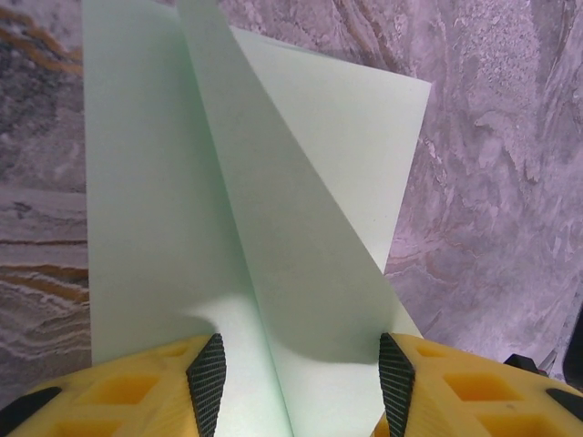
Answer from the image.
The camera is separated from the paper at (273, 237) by 8.5 cm.
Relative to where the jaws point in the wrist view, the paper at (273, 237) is 3.1 cm up.
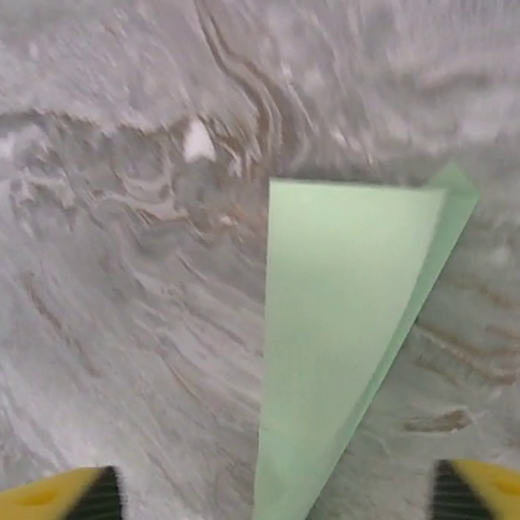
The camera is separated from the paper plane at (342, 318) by 19.9 cm.
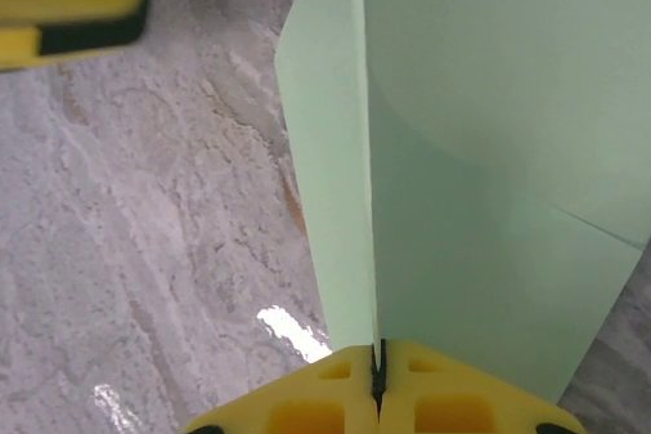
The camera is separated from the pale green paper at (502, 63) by 10.1 cm.
